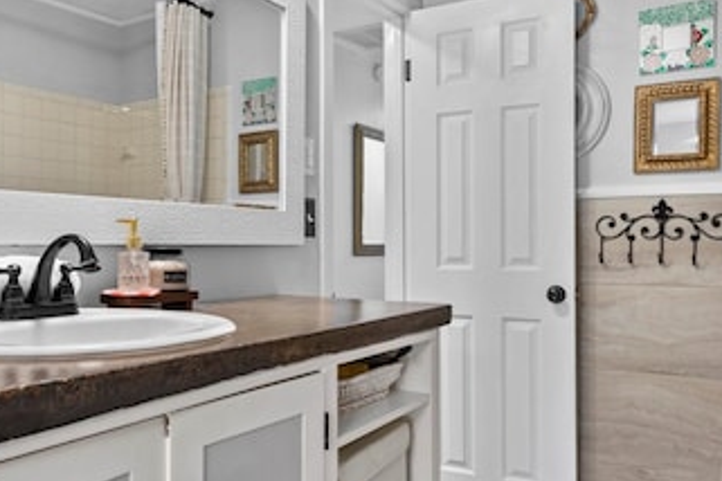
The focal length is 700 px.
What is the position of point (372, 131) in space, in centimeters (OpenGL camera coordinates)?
(5, 65, -420)

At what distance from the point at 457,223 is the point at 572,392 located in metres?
0.75

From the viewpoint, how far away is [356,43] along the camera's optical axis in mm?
3983

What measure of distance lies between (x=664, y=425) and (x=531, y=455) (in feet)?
1.52

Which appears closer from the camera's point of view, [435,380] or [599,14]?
[435,380]

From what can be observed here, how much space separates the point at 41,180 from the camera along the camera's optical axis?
1396 mm

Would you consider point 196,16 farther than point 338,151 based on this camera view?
No

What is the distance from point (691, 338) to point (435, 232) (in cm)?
97

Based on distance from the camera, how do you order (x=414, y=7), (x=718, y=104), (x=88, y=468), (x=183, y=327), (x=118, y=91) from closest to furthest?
(x=88, y=468)
(x=183, y=327)
(x=118, y=91)
(x=718, y=104)
(x=414, y=7)

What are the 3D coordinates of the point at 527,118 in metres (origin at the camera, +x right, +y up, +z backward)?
(0.61, 0.46, -2.69)

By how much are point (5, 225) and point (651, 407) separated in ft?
7.26

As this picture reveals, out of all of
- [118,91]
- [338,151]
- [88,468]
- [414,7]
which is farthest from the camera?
[338,151]

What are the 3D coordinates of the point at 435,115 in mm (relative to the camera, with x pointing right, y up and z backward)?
(287, 501, -2863)

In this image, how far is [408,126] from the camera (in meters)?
2.92

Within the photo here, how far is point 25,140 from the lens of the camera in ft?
4.52

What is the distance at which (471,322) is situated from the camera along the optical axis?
9.17 feet

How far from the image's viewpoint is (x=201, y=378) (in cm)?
97

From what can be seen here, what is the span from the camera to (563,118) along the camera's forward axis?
261 centimetres

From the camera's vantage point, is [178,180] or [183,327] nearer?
[183,327]

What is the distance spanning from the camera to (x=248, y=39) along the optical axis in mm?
1971

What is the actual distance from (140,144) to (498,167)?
152 cm

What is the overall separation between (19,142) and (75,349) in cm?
65

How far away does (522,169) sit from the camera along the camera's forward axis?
106 inches
